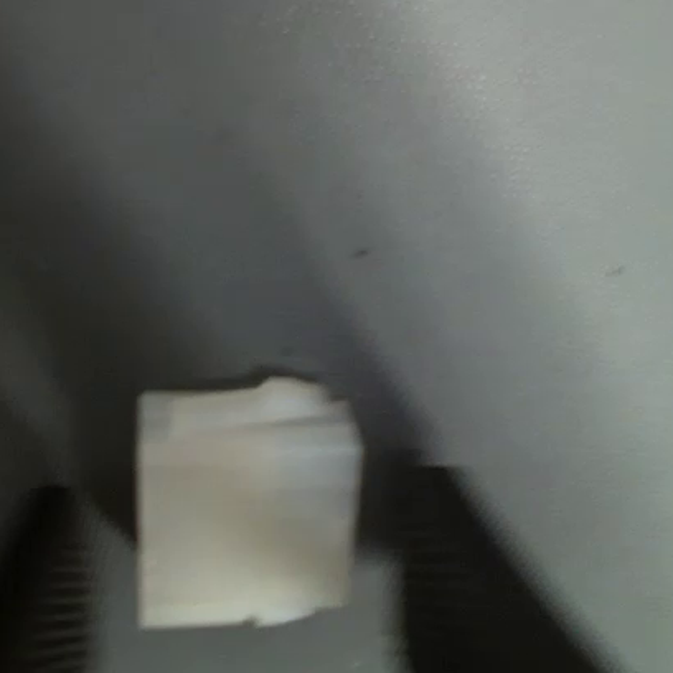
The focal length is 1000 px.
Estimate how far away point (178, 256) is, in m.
0.109
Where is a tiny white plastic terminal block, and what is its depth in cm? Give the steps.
Position in the image: (246, 505)
Endpoints: (136, 502), (360, 502)
Apparent span = 360 - 136 = 224 px
Real span ~ 2.5 cm
Distance from the camera = focal length * real span / apparent span = 1000 * 2.5 / 224 = 11.2 cm
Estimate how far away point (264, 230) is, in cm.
10.7
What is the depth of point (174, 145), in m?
0.103
